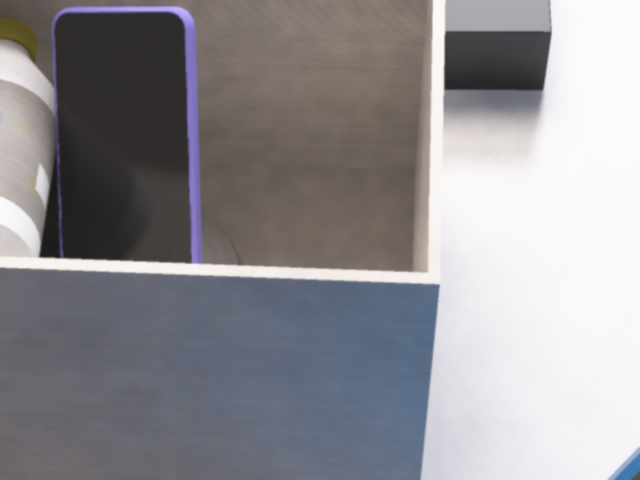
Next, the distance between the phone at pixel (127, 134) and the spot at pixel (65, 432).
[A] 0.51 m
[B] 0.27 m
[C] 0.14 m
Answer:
C
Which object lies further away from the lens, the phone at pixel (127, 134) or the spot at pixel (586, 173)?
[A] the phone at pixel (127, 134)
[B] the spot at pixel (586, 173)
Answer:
B
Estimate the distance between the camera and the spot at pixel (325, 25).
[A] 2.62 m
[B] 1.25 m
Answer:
B
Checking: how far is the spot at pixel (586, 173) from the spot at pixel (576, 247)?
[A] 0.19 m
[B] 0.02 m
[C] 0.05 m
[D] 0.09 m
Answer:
C
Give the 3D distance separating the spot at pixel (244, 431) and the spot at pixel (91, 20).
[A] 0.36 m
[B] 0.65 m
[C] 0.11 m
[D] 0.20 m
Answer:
D
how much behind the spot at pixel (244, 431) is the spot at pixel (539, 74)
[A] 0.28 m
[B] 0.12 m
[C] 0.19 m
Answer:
C
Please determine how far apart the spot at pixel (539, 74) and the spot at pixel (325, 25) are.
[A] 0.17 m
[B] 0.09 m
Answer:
A
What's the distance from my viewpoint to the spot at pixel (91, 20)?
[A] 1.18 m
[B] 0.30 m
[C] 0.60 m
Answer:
A
